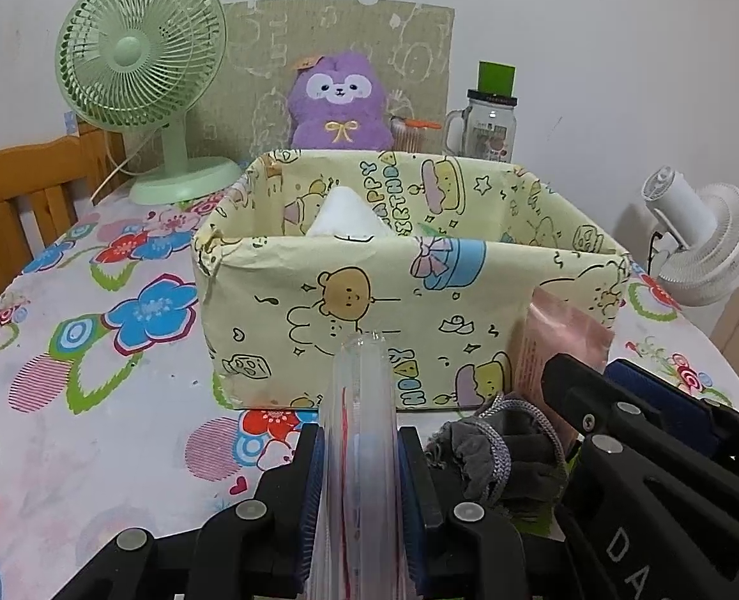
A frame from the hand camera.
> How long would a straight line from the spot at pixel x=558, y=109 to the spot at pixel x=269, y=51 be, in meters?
0.511 m
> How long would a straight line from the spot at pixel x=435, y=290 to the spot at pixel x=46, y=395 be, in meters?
0.245 m
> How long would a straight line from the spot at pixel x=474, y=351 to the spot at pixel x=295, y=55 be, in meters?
0.571 m
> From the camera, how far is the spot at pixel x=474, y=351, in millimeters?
172 mm
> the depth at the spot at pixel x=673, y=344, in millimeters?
261 mm
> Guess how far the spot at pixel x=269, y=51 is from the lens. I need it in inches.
20.5 in
